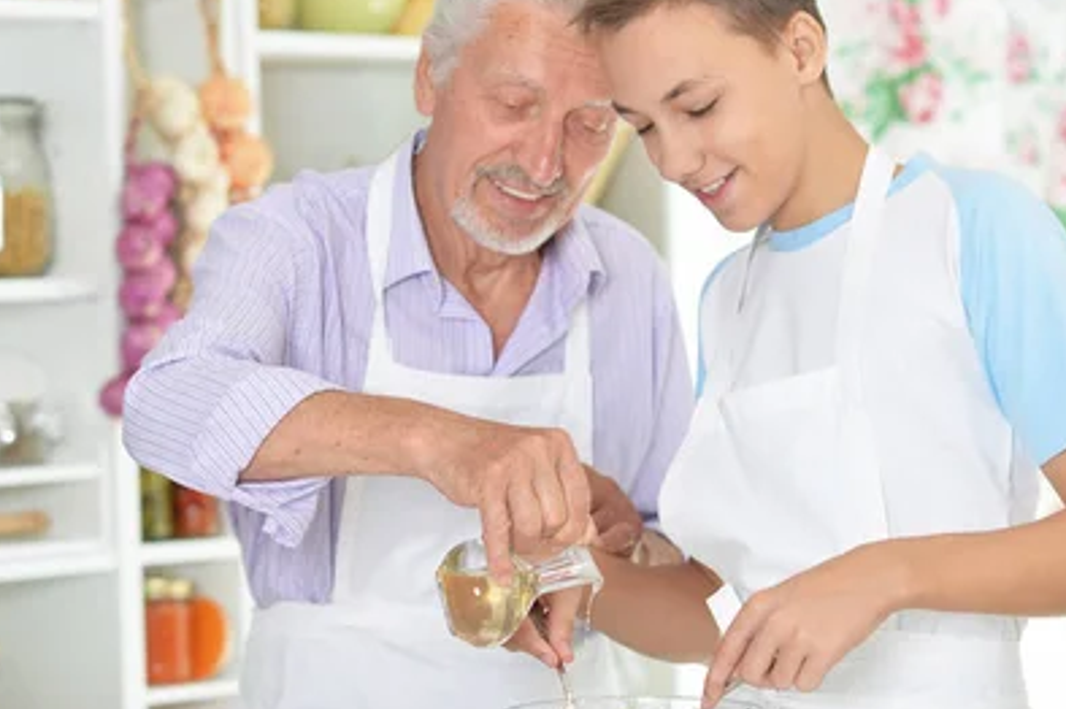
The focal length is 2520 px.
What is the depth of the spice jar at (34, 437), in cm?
389.1
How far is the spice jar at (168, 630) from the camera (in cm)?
398.0
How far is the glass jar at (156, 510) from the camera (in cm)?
398.2
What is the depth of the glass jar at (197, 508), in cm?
400.8
